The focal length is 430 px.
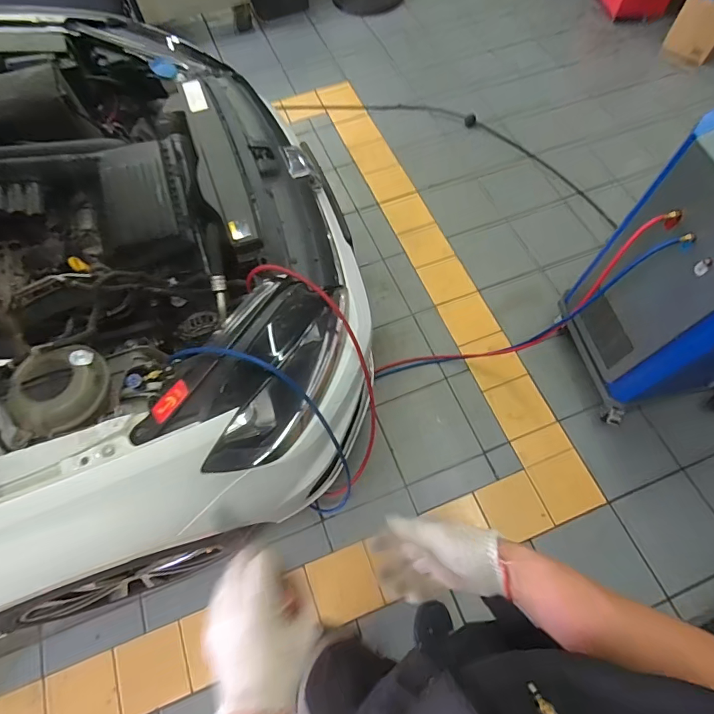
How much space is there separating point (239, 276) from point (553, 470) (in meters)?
1.21

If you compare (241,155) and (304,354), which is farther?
(241,155)

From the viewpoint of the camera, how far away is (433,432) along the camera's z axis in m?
1.61

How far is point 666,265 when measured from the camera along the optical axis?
3.527ft

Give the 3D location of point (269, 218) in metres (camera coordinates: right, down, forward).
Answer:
(-0.208, -0.331, 1.016)

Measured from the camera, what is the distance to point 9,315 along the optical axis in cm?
94.2

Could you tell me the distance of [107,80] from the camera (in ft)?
4.22

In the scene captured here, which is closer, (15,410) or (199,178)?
(15,410)

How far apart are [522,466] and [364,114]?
1807 millimetres

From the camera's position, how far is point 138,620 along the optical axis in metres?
1.25

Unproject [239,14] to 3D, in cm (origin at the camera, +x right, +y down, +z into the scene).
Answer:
(-62.9, -183.7, 228.4)

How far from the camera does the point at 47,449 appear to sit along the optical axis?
714 millimetres

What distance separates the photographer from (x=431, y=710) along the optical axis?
1.155 ft

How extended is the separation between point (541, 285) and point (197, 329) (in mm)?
1359

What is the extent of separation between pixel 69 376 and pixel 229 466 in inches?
12.84

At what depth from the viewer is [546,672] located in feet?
1.10

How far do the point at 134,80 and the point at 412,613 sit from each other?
1832 millimetres

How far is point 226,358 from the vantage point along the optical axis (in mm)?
841

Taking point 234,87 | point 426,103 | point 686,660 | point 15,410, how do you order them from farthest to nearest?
point 426,103 > point 234,87 > point 15,410 > point 686,660

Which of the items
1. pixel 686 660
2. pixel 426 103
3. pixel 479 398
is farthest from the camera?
pixel 426 103

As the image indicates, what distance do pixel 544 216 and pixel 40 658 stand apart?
2.46 m

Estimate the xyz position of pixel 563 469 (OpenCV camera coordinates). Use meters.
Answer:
(0.708, 0.387, 1.461)

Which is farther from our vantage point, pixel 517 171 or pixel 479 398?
pixel 517 171
